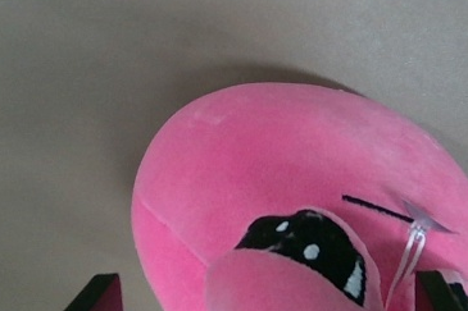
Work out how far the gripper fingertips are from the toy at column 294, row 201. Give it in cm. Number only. 3.2
